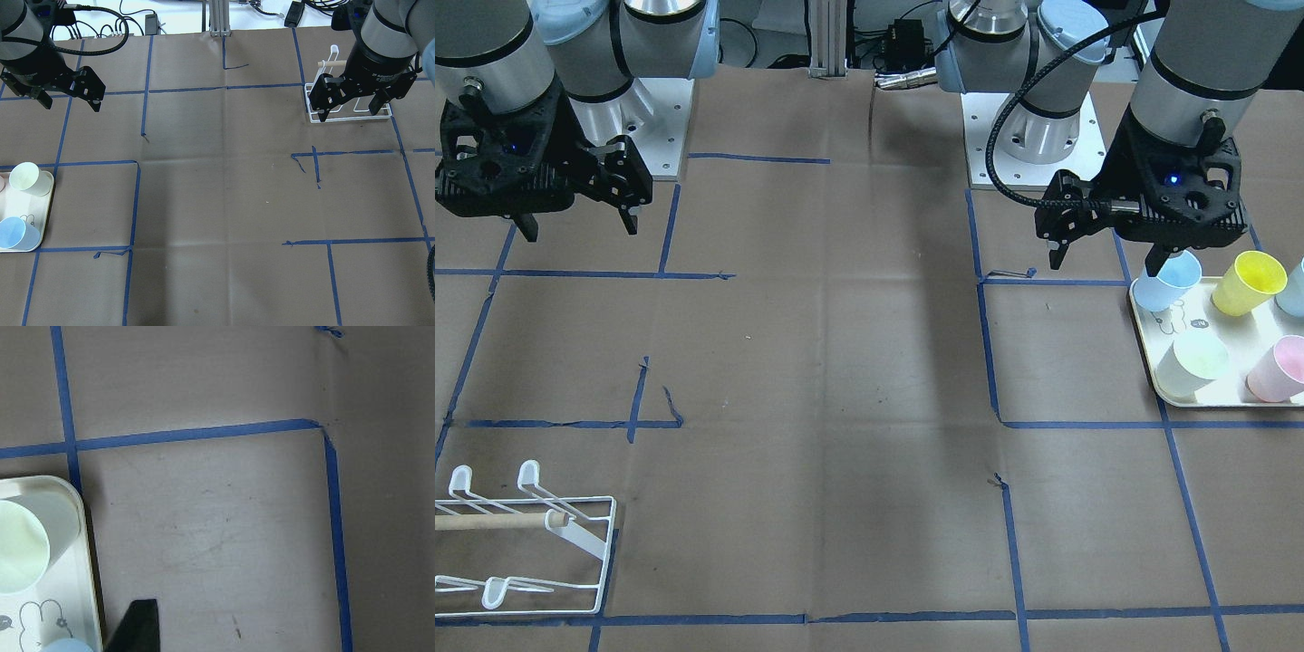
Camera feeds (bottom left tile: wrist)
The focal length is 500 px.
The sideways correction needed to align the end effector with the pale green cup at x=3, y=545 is 27 centimetres to the left.
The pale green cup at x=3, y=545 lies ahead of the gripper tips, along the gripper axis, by 29 centimetres.
